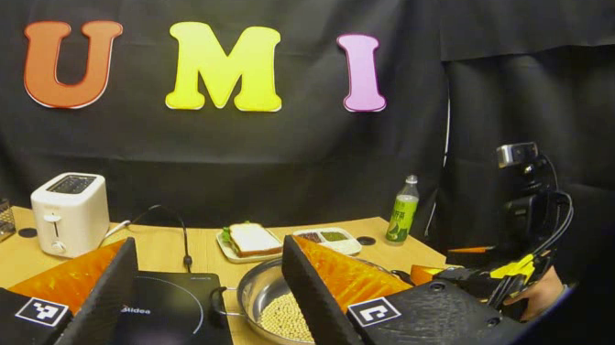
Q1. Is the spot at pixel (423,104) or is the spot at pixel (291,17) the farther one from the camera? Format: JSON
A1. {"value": "spot at pixel (423,104)"}

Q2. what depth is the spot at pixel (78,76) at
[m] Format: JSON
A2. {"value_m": 0.561}

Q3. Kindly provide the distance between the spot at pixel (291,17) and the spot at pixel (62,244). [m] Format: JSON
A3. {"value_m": 0.912}

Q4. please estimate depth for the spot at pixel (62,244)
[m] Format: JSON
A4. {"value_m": 0.397}

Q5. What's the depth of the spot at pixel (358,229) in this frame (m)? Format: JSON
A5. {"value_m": 0.809}

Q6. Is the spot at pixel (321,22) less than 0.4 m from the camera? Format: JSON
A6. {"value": false}

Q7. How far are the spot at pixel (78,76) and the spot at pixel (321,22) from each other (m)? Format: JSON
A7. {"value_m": 0.759}

